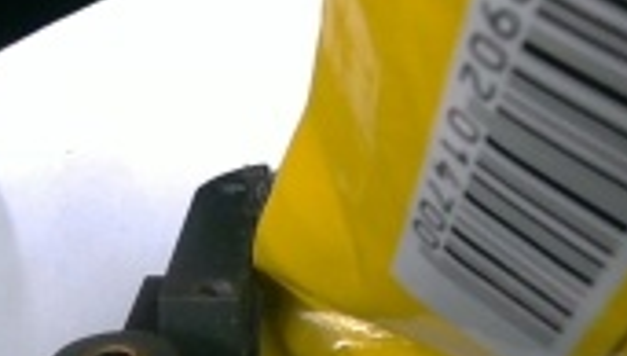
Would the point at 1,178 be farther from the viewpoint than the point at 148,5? no
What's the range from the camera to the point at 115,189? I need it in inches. approx. 11.8 inches
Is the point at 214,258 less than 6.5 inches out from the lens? yes
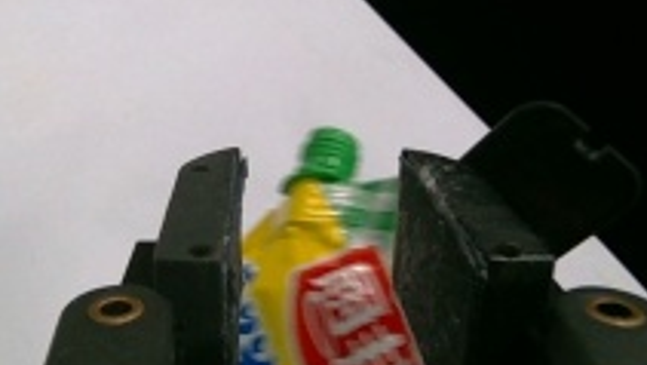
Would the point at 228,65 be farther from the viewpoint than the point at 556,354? yes
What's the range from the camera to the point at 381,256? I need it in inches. approx. 6.2 inches
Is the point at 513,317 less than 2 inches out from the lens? no
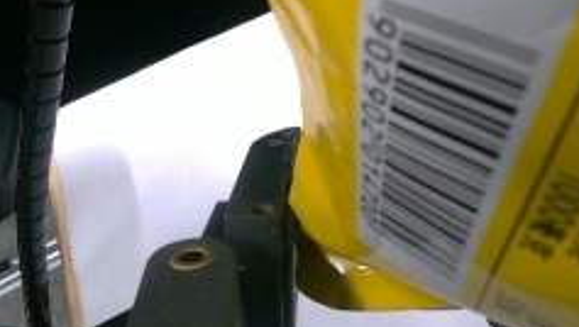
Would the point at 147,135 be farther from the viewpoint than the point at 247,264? yes
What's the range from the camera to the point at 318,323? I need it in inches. approx. 8.5 inches
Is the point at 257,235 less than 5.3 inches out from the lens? yes
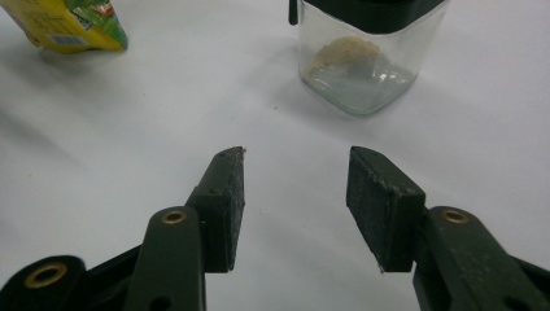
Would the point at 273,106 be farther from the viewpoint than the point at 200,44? no
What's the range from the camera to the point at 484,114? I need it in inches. approx. 7.3 inches
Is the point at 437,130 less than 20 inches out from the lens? yes
